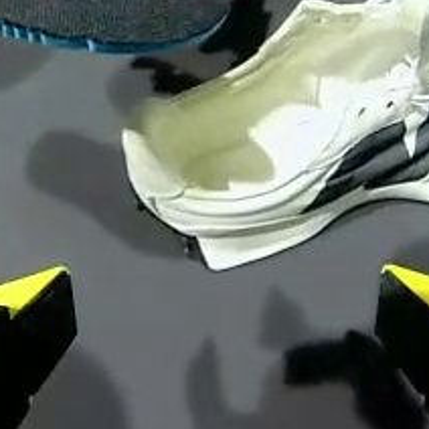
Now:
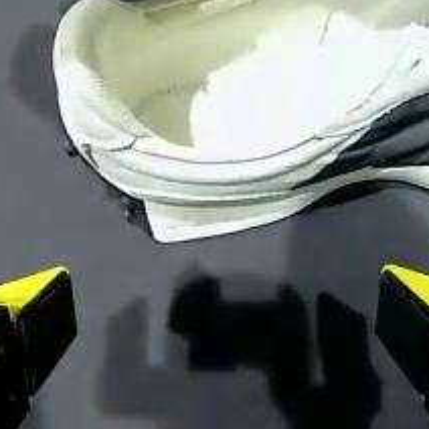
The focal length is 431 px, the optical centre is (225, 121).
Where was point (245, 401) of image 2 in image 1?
[293, 387]
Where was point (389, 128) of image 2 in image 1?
[360, 157]
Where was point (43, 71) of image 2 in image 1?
[113, 148]
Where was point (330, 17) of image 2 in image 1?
[320, 80]
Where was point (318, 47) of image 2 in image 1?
[314, 105]
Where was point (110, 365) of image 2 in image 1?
[183, 372]
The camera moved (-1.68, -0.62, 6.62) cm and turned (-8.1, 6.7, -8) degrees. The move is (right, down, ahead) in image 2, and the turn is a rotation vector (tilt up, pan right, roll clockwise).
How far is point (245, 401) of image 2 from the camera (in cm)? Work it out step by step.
Match in image 1: (293, 387)
Lens distortion: too large to triangulate
Depth ≈ 17.5 cm
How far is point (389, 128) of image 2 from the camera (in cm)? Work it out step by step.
Match in image 1: (360, 157)
Lens distortion: too large to triangulate
Depth ≈ 14.0 cm
